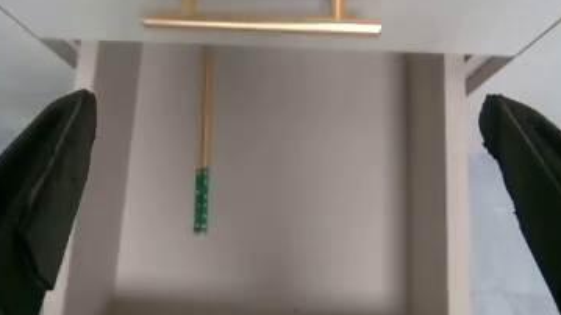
- Tell me the distance from the viewpoint to the spot at [113, 150]. Round it. Don't use digits.
- Twenty inches
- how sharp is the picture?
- it's a bit soft and blurry, without much fine detail.
- Estimate how far the open drawer @ [96, 230] lies from the spot at [335, 295] in the physical scene. Round it. Don't use digits.
- Ten inches
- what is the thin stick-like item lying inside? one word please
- drawer
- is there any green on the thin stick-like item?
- yes, one end of it is green.
